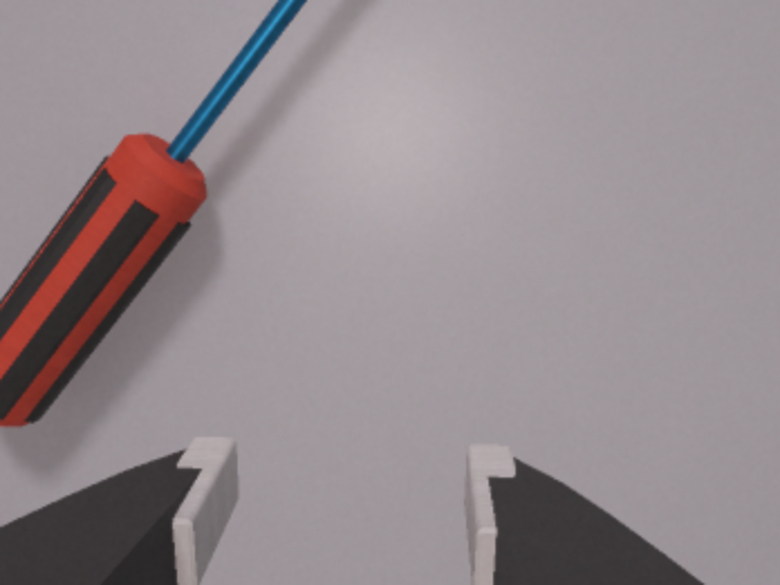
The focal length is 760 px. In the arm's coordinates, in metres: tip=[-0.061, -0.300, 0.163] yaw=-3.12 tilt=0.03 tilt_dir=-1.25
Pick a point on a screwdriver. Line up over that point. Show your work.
Screwdriver: at (122, 227)
Spot straight below the gripper: (381, 337)
Error right in the image ≈ -0.055 m
Error up in the image ≈ 0.030 m
Image right, in the arm's axes = (cos(yaw), sin(yaw)) = (cos(-3.12), sin(-3.12)) = (-1.000, -0.022)
Image up, in the arm's axes = (-sin(yaw), cos(yaw)) = (0.022, -1.000)
Move = error right · image right + error up · image up = -0.055 · (-1.000, -0.022) + 0.030 · (0.022, -1.000) = (0.056, -0.029) m
Goal = tip + move = (-0.061, -0.300) + (0.056, -0.029) = (-0.005, -0.329) m
Distance to move = √(0.056² + (-0.029)²) = 0.063 m
Lined up before the move (within 0.02 m)? 0.063 ≥ 0.02, so no
